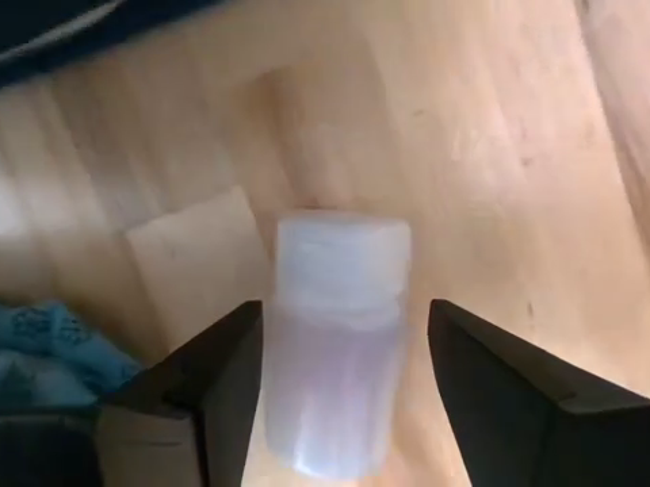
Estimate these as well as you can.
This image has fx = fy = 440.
pointing at the white roll located at (337, 344): required horizontal and vertical move
Report lengths in centimetres. Answer in JSON. Use signs: + is right and up.
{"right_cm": -0.1, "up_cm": -0.9}
distance from camera to the white roll located at (337, 344)? Report lengths in centimetres. Answer in JSON.
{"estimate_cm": 11.7}
